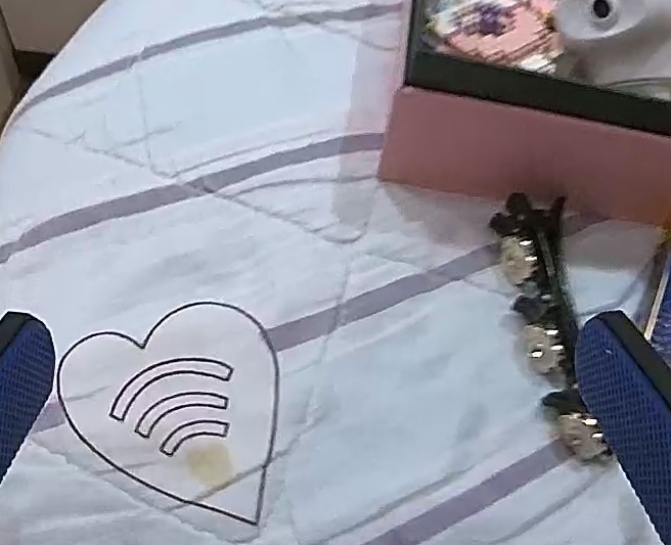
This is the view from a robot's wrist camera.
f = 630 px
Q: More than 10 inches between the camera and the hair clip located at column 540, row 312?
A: No
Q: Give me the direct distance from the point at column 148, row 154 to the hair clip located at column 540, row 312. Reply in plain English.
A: Looks like 5.6 inches.
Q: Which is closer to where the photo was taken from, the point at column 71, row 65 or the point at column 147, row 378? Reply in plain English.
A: The point at column 147, row 378, it seems.
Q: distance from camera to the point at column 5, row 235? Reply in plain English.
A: That's 7.7 inches.
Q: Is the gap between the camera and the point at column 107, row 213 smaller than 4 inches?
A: No
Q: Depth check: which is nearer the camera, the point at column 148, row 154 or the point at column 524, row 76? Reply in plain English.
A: That would be the point at column 524, row 76.
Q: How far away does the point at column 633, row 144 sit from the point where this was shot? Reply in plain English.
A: 7.4 inches.
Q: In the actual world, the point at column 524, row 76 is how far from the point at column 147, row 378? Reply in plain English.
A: Somewhere around 5.6 inches.
